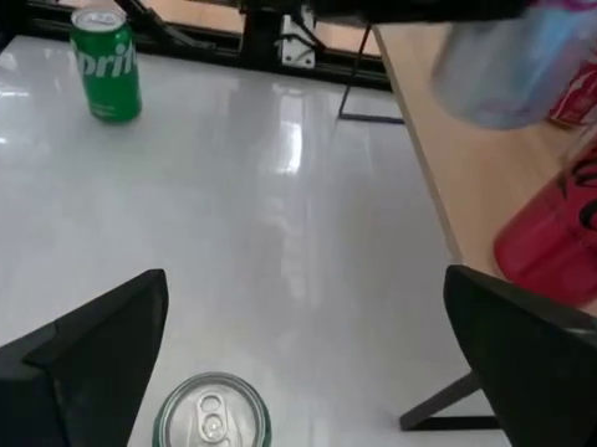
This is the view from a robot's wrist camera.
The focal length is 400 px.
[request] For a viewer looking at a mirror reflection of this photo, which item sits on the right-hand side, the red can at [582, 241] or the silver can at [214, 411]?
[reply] The silver can.
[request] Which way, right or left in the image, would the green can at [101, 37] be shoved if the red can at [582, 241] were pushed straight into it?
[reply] Left.
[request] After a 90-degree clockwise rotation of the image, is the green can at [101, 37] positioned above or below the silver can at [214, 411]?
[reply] Above.
